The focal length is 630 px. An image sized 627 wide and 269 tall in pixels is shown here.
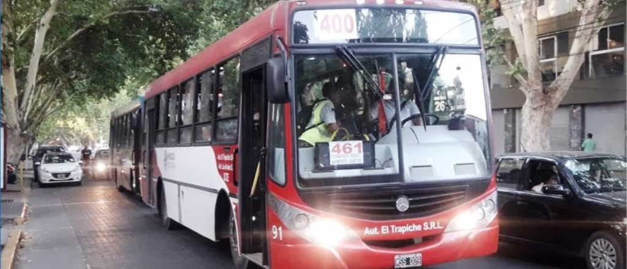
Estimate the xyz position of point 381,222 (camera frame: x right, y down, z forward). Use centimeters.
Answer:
(62, 80, 572)

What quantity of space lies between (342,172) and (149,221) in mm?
8840

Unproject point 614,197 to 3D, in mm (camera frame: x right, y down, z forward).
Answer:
(3365, 702, 7059)

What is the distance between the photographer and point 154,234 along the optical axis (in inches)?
457

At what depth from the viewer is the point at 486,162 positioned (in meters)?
6.20

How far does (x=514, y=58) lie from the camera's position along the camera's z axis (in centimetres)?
2412

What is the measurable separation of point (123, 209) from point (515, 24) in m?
10.8

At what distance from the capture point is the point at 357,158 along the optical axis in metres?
5.75

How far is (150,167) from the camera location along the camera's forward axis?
13.0 metres

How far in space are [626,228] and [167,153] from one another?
7.34 metres

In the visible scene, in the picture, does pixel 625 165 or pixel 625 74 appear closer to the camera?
pixel 625 165

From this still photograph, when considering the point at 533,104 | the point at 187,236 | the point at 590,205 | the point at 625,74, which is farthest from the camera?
the point at 625,74

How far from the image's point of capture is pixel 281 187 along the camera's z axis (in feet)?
19.0

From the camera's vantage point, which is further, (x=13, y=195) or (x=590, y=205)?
(x=13, y=195)

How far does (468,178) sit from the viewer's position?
6.04 m

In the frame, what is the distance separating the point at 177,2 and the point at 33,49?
4909 millimetres

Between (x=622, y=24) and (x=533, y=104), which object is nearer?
(x=533, y=104)

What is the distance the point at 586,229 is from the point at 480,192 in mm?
1843

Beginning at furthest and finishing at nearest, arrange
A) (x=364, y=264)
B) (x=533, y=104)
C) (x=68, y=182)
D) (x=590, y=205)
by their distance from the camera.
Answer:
(x=68, y=182)
(x=533, y=104)
(x=590, y=205)
(x=364, y=264)

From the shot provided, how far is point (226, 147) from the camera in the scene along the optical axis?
294 inches

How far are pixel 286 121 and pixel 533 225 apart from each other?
3933 mm

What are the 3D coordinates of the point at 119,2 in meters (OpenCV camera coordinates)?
(-6.43, -4.37, 20.89)

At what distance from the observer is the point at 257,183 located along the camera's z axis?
6.66 metres
